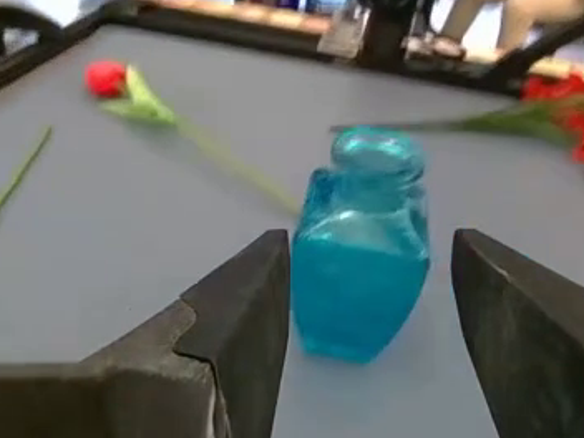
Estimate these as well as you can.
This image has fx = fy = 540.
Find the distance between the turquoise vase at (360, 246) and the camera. 25.3 centimeters
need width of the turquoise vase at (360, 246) 6.4 centimeters
